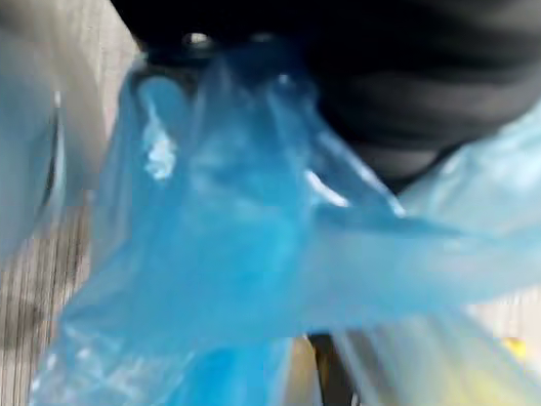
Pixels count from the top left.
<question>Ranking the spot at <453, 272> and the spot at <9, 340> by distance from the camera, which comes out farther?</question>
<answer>the spot at <9, 340></answer>
